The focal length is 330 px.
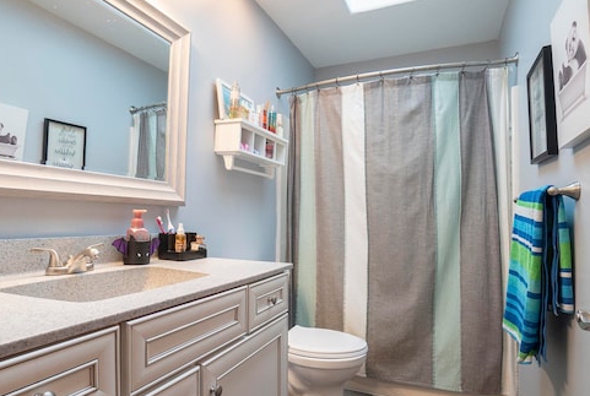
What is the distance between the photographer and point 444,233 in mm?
1939

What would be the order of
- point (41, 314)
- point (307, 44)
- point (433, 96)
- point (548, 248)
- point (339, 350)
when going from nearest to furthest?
point (41, 314)
point (548, 248)
point (339, 350)
point (433, 96)
point (307, 44)

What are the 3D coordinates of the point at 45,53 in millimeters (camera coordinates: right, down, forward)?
(-767, -444, 1067)

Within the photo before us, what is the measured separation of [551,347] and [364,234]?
1.07 metres

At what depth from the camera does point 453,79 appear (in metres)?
1.99

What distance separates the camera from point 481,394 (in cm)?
181

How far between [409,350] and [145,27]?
213 centimetres

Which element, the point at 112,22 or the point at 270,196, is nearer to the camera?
the point at 112,22

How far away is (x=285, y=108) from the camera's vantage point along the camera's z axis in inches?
97.8

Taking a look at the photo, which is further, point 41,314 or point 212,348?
point 212,348

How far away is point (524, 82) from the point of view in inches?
66.4

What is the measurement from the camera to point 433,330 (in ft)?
6.31

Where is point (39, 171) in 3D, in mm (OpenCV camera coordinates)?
(-757, -78, 1012)

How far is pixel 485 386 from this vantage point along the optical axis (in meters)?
1.80

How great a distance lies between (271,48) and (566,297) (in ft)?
6.94

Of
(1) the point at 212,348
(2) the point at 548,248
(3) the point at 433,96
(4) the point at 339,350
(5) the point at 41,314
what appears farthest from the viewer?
(3) the point at 433,96

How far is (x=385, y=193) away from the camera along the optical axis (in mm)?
2068

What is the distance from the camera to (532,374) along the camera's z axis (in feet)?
4.85

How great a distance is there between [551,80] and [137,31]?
62.2 inches

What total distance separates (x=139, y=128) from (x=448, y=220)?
168 centimetres

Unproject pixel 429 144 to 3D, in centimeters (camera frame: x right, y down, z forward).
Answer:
(81, -32, 200)

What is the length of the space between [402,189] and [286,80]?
119cm
